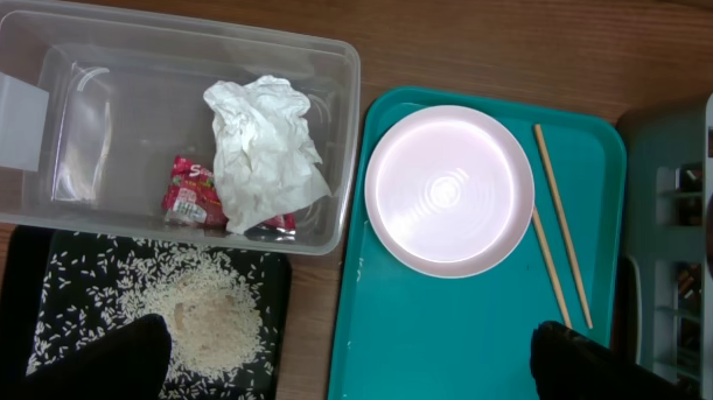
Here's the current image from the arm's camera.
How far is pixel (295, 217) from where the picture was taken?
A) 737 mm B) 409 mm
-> B
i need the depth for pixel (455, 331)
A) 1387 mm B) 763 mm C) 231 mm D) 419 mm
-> D
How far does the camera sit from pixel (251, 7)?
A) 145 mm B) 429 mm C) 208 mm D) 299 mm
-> B
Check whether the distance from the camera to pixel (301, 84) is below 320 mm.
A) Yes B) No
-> B
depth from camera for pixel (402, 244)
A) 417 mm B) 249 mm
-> A
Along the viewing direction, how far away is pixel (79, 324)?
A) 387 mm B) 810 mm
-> A
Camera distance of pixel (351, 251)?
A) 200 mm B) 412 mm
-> B
